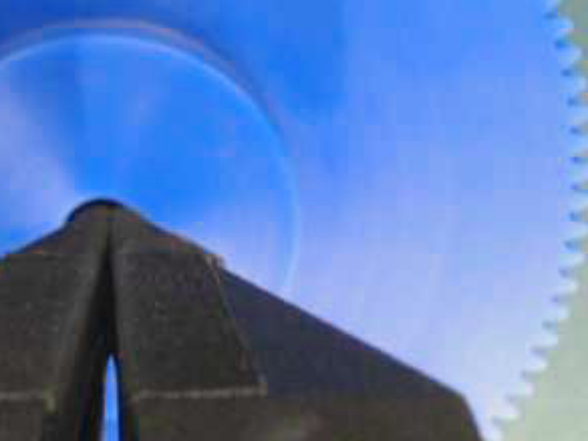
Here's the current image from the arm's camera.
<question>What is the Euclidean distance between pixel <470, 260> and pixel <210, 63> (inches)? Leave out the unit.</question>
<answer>2.2</answer>
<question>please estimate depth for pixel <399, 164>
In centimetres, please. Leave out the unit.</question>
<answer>21.4</answer>
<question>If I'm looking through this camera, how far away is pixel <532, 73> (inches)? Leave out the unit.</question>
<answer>8.4</answer>
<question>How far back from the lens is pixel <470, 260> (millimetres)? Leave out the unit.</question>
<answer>221</answer>
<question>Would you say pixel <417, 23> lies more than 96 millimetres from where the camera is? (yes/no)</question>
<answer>yes</answer>
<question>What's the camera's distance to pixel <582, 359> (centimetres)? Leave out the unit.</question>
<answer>24.4</answer>
